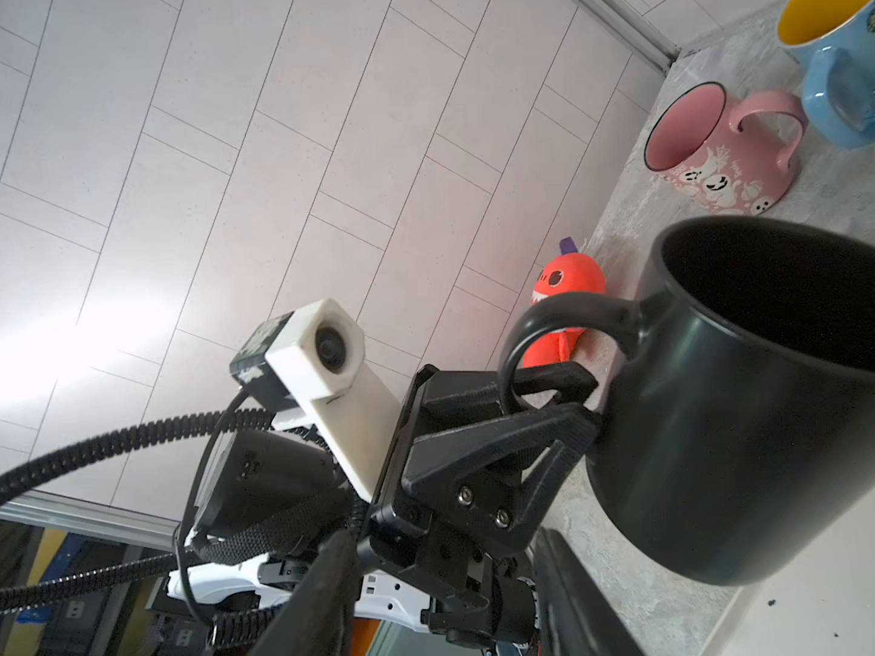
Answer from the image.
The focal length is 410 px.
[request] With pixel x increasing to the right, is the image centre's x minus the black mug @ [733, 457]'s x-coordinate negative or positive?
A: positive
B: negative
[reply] B
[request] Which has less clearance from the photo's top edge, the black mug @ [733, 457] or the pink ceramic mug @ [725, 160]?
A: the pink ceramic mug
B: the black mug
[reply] A
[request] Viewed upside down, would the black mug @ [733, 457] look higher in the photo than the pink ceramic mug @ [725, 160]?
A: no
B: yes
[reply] B
